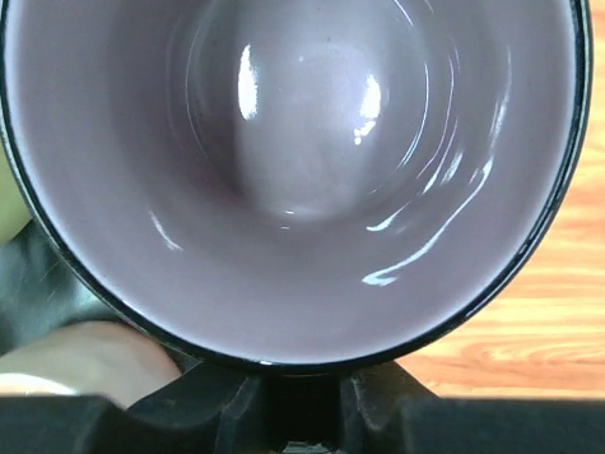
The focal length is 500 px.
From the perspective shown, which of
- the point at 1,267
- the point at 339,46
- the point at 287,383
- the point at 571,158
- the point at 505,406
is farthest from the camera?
the point at 1,267

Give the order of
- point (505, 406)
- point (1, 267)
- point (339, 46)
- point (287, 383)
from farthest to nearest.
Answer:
point (1, 267), point (339, 46), point (287, 383), point (505, 406)

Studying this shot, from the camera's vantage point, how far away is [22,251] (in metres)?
0.239

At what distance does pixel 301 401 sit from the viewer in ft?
0.332

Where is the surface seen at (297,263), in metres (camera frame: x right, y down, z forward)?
(-0.001, 0.008, 0.109)

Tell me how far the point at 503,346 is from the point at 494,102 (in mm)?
200

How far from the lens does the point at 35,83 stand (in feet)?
0.264

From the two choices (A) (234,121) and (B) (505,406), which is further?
(A) (234,121)

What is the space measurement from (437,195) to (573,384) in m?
0.221

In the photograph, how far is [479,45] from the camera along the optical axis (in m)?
0.095

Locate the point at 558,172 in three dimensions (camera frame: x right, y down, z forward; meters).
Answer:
(0.040, -0.008, 0.075)

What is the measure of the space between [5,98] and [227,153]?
5.5 cm

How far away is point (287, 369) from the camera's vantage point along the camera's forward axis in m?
0.085

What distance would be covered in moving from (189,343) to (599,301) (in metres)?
0.254

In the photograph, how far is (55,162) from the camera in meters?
0.083

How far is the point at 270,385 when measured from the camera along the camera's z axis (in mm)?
95

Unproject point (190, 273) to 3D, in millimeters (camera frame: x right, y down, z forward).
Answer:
(-21, 9, 96)

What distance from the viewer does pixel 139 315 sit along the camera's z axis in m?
0.082

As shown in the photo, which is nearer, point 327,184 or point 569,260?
point 327,184

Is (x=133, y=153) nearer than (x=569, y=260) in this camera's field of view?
Yes

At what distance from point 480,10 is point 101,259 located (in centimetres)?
8.0

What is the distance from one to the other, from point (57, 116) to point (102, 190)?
0.014 meters

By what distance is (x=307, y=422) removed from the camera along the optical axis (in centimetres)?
10.2
